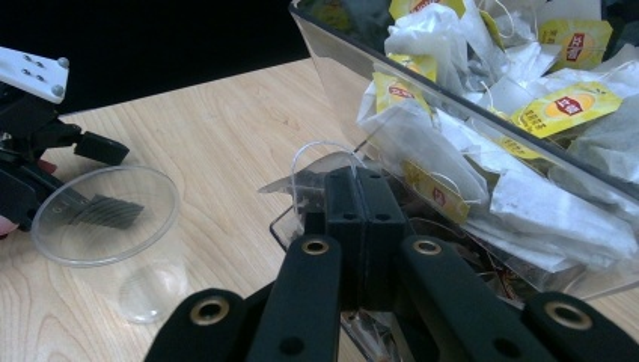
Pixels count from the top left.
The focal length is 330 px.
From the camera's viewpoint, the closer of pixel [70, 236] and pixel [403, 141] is pixel [403, 141].
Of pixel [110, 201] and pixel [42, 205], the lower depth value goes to pixel [42, 205].
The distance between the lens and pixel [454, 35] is 14cm.
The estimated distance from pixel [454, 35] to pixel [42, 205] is 22cm.
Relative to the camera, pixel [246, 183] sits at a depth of 33cm.
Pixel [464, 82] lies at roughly 16cm from the camera.
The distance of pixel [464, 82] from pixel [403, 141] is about 6cm.
